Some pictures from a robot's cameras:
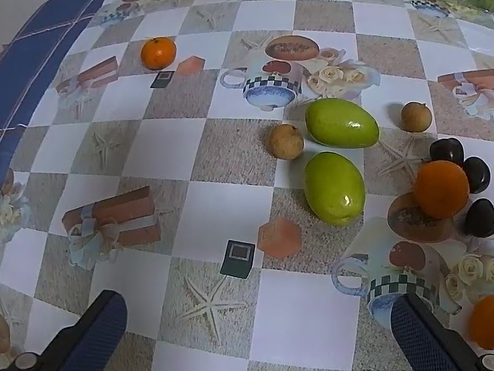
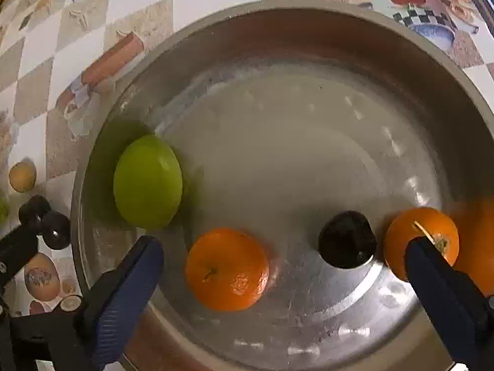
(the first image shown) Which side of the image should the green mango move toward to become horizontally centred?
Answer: Left.
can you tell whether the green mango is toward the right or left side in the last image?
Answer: Left.
